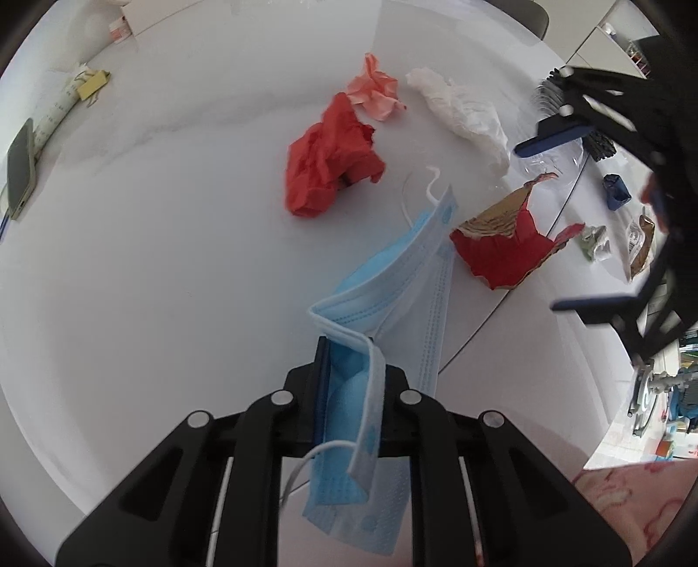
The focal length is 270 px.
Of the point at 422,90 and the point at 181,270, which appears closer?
the point at 181,270

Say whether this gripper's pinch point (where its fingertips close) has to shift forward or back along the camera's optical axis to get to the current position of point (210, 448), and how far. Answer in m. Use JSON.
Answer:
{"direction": "back", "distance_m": 0.072}

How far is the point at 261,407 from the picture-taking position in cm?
7.1

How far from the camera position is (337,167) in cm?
13.3

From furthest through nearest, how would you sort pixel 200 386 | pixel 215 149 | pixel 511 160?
pixel 511 160, pixel 215 149, pixel 200 386

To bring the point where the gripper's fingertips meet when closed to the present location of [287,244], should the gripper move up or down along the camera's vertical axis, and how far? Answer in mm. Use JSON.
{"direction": "up", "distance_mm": 59}

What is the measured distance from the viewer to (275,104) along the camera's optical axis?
6.98 inches

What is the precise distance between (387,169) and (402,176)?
0.012 metres

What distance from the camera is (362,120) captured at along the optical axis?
0.179 m

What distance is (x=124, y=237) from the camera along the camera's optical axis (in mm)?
149

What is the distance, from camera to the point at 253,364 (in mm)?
144

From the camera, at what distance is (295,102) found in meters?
0.179

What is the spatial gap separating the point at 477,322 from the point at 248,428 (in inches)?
5.94

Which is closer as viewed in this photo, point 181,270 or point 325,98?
point 181,270

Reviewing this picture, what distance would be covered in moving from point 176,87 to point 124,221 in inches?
6.16

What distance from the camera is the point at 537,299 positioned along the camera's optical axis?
16.7 cm

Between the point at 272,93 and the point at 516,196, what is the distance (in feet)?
0.664

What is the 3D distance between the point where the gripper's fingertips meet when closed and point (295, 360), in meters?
0.033

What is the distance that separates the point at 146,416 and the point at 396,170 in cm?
24.5

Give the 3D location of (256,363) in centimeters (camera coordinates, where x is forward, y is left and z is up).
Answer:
(14.5, 5.0, -4.5)

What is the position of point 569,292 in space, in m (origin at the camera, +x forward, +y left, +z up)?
(0.172, -0.195, -0.007)

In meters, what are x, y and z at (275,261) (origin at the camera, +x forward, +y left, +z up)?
(0.156, 0.041, 0.014)

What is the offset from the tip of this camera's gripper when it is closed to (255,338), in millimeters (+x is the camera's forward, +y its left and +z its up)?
(17, 50, 4)

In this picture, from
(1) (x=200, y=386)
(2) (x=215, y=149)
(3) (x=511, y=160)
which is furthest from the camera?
(3) (x=511, y=160)

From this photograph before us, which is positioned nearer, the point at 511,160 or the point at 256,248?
the point at 256,248

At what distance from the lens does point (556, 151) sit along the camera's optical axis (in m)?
0.203
